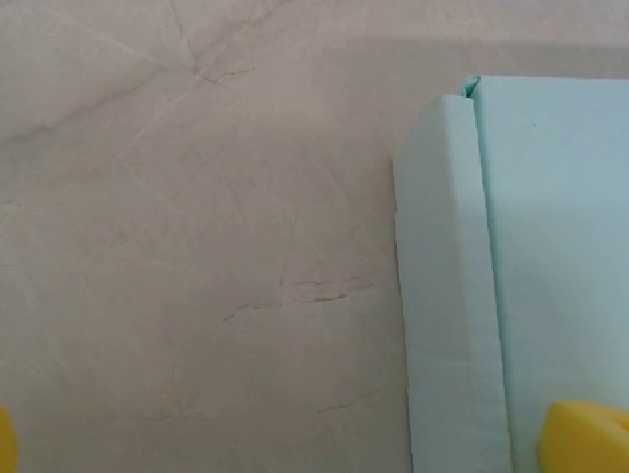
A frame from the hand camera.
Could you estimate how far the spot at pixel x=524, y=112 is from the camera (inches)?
4.3 in

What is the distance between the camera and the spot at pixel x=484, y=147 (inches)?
4.2 in

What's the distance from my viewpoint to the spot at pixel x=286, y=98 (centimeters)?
14.4 cm

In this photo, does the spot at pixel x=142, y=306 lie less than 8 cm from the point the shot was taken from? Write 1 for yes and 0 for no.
0

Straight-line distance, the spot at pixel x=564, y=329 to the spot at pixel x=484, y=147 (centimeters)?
3.8 cm

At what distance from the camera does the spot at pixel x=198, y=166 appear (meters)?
0.137 m

